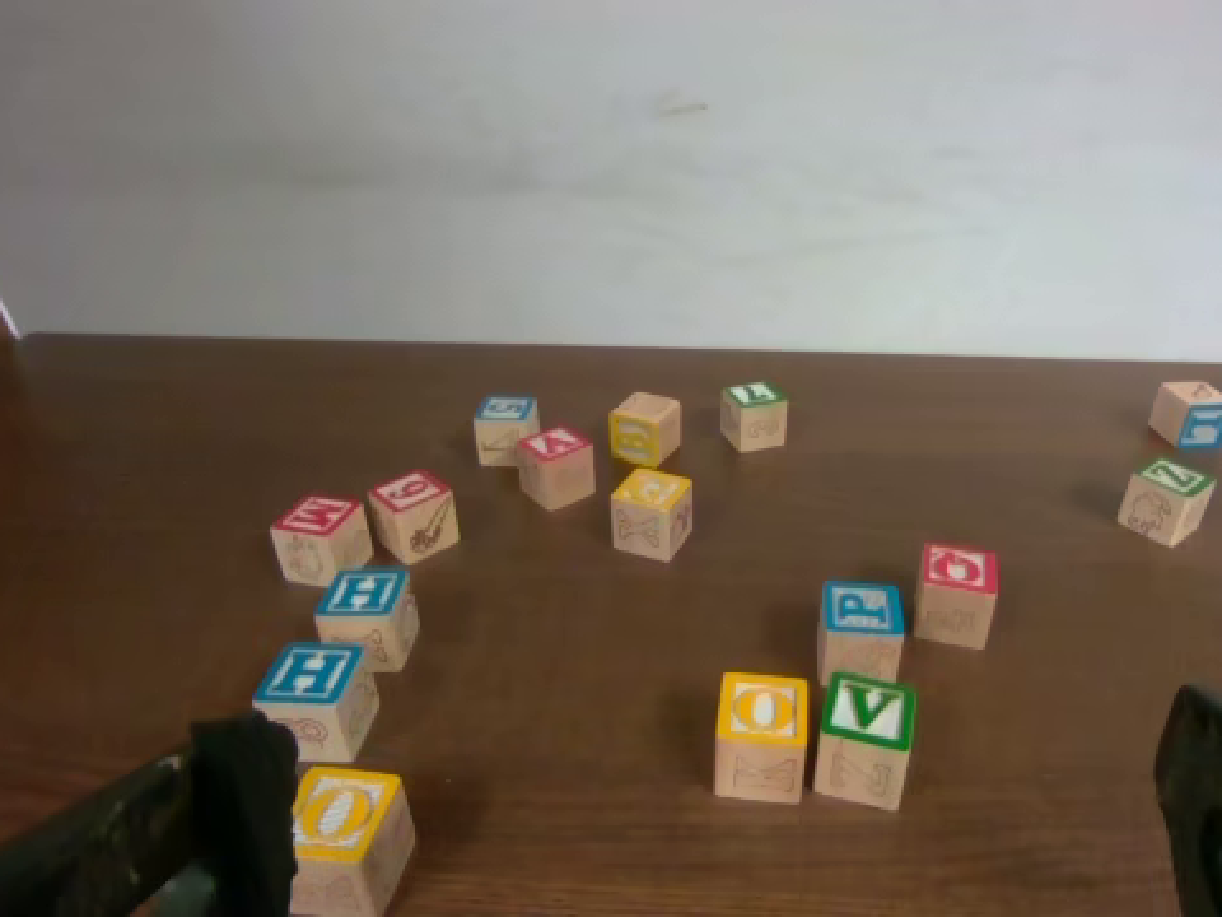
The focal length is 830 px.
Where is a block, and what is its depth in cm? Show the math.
Pixel: (759, 775)
Edge pixels: (757, 801), (767, 676)
Apparent size = sqrt((767 - 757)^2 + (801 - 676)^2) = 125 px
Real size ≈ 4.1 cm
Distance = focal length * real size / apparent size = 830 * 4.1 / 125 = 27.2 cm
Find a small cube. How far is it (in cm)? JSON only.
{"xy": [319, 536], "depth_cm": 36.2}
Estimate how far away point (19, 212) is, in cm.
60.3
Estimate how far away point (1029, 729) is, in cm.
31.3
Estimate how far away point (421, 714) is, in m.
0.315
